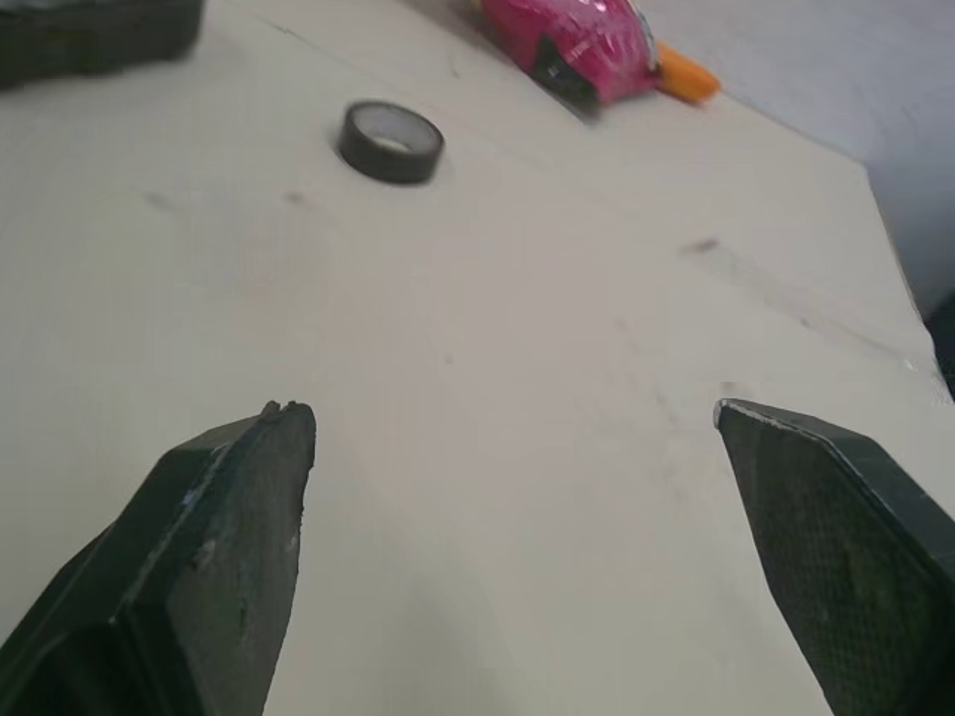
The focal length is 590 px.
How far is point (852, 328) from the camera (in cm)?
35.2
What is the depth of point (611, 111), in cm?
47.5
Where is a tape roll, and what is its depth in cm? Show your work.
Pixel: (393, 139)
Edge pixels: (341, 127), (439, 159)
Apparent size = √((439 - 341)² + (159 - 127)²) = 103 px
True size ≈ 4.9 cm
Depth = focal length × true size / apparent size = 590 × 4.9 / 103 = 28.1 cm
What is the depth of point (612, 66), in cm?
43.9
